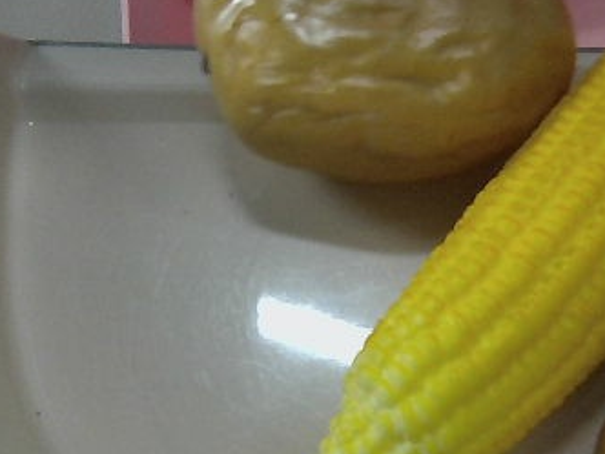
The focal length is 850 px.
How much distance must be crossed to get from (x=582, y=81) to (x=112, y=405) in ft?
0.446

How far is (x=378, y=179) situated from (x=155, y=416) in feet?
0.262

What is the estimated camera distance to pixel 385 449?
16.4 centimetres

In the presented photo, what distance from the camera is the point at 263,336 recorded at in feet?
0.696

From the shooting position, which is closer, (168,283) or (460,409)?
(460,409)

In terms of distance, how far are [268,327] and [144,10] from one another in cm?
21.1

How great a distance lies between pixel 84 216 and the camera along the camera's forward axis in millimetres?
236

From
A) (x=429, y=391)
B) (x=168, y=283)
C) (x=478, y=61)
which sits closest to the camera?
(x=429, y=391)

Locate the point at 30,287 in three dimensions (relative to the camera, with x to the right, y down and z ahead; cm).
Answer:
(-7.2, 1.6, 23.0)

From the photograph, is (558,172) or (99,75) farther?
(99,75)

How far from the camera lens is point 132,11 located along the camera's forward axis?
1.212 feet

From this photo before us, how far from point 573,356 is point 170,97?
136mm

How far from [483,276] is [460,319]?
1.0cm

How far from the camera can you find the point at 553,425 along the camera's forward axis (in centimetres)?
18.3

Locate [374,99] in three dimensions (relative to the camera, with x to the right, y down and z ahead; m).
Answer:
(0.016, -0.028, 0.188)

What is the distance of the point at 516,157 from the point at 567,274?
0.107 feet

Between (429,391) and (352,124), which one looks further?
(352,124)

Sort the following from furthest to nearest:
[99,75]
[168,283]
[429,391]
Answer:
[99,75], [168,283], [429,391]

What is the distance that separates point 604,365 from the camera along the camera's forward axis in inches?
7.36

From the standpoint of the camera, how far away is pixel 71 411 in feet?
0.701

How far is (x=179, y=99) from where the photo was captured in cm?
24.4

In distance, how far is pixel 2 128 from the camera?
0.246 meters

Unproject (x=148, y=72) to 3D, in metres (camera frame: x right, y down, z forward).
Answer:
(-0.044, -0.044, 0.248)
